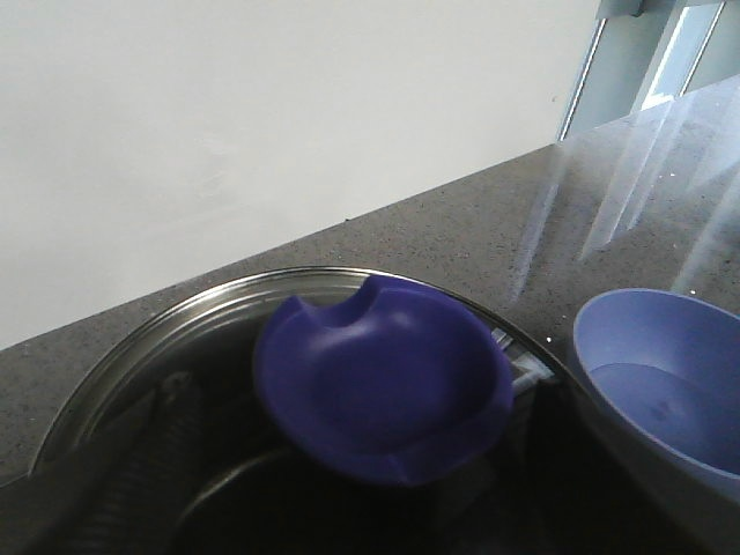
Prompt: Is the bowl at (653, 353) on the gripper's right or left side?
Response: right

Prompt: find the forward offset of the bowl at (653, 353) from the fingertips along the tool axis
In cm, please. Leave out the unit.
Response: 24.4

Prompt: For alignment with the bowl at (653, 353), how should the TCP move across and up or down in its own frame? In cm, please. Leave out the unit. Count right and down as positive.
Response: [19.7, 12.9]

